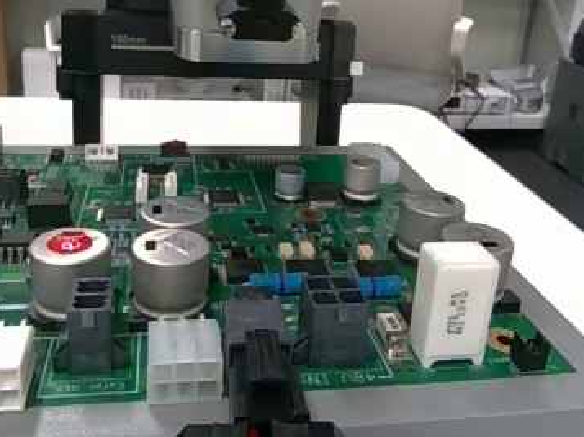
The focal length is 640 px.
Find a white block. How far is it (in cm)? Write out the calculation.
Pixel: (453, 303)
Endpoints: (445, 362), (461, 243)
Size in the image = √((461 - 445)² + (362 - 243)²) = 120 px
Real size ≈ 2.6 cm
Depth = focal length · real size / size in the image = 640 · 2.6 / 120 = 13.9 cm
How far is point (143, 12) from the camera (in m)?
0.24
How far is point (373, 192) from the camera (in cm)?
22.3
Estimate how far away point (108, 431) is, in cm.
11.7
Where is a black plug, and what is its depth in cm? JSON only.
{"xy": [264, 377], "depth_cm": 11.6}
